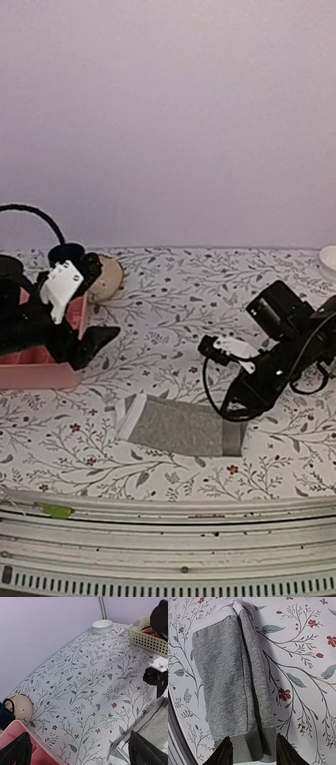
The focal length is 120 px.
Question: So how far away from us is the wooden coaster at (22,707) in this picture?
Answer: 0.418 meters

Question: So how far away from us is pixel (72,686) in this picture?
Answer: 0.445 meters

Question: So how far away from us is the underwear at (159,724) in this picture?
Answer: 0.253 meters

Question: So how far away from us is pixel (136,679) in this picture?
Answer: 0.395 meters

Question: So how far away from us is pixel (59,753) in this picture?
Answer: 0.290 meters

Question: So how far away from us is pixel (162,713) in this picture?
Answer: 0.265 meters

